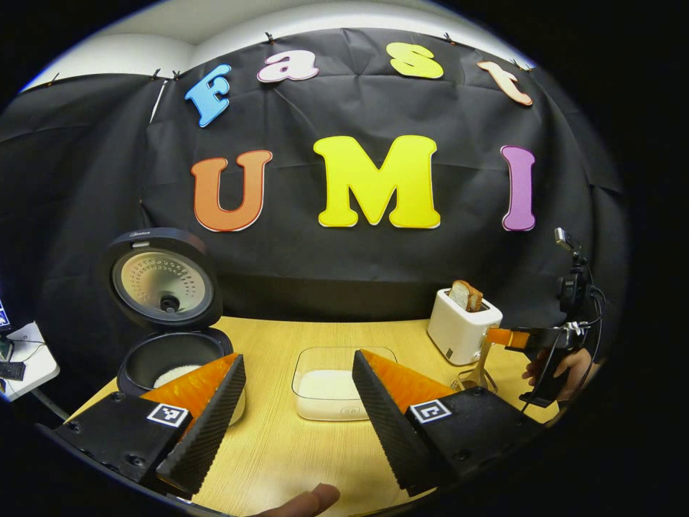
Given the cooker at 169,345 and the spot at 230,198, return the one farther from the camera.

The spot at 230,198.

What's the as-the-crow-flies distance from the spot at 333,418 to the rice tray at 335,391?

About 0.073 meters.

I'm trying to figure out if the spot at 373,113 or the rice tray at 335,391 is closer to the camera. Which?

The rice tray at 335,391.

